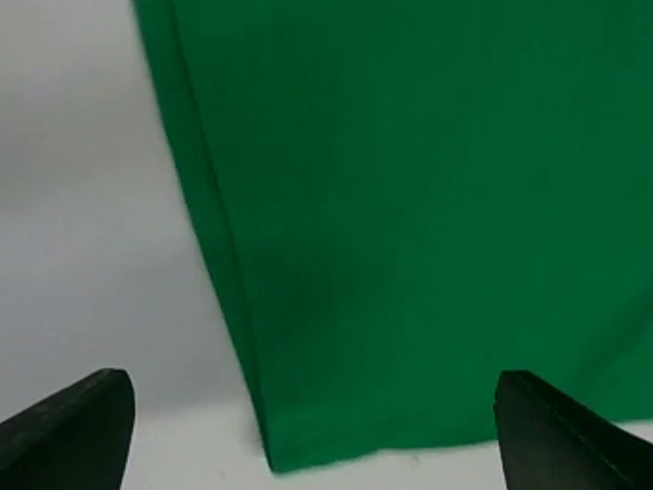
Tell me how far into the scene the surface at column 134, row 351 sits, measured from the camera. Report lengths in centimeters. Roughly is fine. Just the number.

20

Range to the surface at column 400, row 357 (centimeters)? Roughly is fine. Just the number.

21

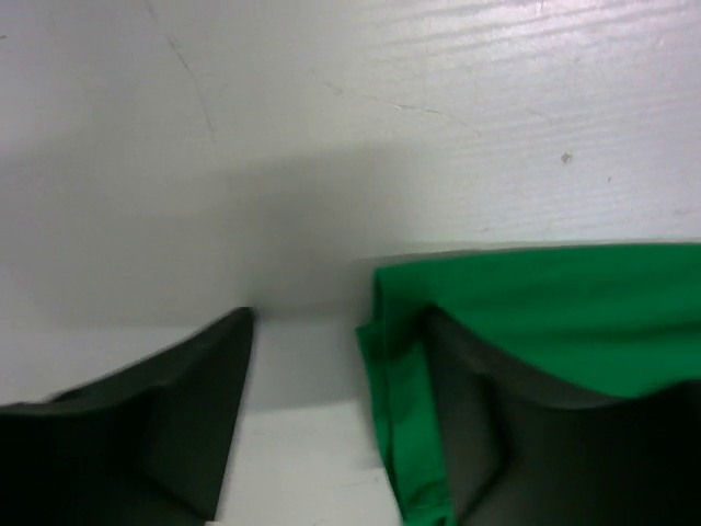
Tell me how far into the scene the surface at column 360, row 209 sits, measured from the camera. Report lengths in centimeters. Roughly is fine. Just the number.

13

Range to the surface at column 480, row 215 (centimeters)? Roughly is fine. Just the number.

13

